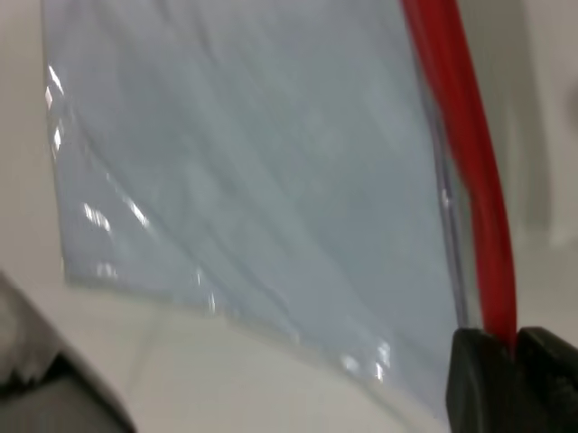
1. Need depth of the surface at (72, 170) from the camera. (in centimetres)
27.4 centimetres
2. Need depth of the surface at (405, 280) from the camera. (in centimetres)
20.9 centimetres
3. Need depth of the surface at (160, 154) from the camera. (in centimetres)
24.9 centimetres
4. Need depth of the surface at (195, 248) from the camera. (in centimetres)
25.0 centimetres
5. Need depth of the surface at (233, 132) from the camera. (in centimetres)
23.0 centimetres
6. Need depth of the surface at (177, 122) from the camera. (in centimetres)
24.1 centimetres
